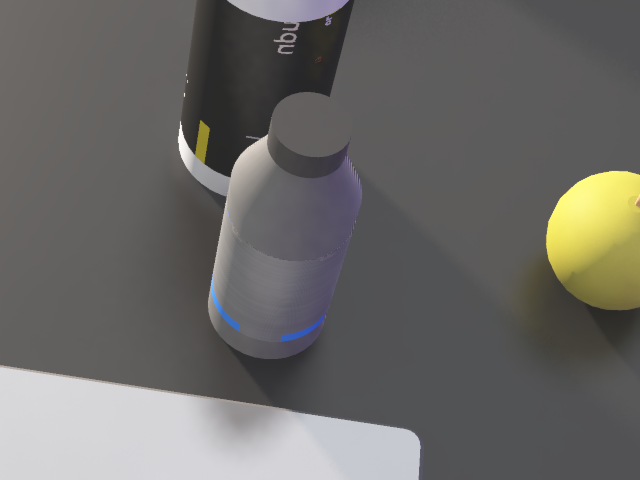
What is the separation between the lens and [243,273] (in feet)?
2.001

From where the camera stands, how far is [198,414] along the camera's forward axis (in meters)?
0.623

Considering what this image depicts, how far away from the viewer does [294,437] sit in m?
0.624

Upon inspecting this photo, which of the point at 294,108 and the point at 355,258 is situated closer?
the point at 294,108

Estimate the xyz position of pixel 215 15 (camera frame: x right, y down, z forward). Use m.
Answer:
(-0.042, -0.089, 0.613)

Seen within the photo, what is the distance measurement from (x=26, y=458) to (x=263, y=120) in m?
0.171

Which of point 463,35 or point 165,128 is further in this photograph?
point 463,35

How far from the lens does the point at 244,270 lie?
60.8 cm

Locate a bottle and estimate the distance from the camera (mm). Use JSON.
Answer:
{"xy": [285, 230], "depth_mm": 579}

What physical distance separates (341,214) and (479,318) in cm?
12.6

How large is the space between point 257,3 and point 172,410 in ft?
0.546

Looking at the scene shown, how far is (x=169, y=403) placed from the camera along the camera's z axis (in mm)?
623

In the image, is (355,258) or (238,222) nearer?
(238,222)

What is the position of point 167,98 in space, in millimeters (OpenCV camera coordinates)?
(-72, -67, 725)

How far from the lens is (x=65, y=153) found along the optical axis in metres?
0.698

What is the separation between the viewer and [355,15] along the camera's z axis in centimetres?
77.3

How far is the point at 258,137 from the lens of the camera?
66.0cm

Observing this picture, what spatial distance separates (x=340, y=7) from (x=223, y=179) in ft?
0.380
